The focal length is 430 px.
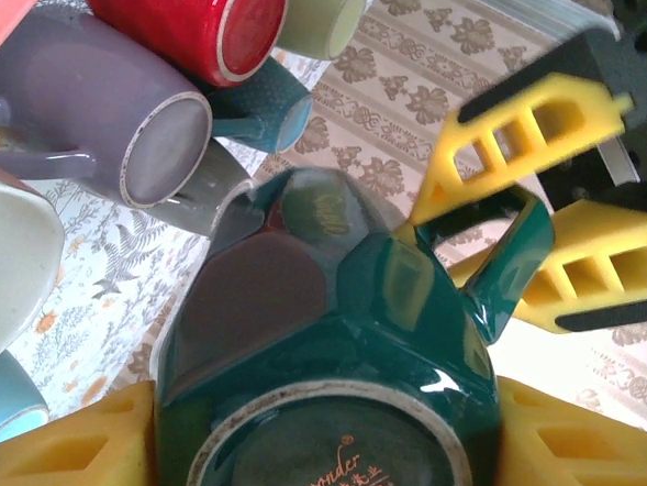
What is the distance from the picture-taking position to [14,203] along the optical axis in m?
0.133

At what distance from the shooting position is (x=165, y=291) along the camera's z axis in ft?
1.863

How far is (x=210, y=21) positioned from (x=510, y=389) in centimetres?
20.8

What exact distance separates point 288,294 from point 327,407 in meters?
0.019

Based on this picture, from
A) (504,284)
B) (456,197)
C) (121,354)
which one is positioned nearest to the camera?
(504,284)

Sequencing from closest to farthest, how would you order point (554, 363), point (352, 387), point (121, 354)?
1. point (352, 387)
2. point (121, 354)
3. point (554, 363)

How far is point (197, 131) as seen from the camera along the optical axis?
9.81 inches

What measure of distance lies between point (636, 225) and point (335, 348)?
0.090 meters

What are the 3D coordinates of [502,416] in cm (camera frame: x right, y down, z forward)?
(3.1, 3.0, 7.4)

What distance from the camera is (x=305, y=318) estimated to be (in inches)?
2.61

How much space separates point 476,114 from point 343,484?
97 mm

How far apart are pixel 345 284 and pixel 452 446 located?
0.030 metres

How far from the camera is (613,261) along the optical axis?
4.63 inches

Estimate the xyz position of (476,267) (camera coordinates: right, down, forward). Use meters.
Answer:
(0.049, 0.008, 0.137)

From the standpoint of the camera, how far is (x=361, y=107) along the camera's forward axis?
2.240 feet

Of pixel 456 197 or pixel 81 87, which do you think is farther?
pixel 81 87

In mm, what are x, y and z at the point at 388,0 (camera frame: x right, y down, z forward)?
(108, -404, 713)

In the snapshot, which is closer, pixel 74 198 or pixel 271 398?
pixel 271 398

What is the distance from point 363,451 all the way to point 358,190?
0.067 meters

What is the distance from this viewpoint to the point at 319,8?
290 millimetres

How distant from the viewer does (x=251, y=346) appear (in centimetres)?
6.5

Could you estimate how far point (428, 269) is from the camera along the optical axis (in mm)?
85

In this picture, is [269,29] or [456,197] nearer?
[456,197]
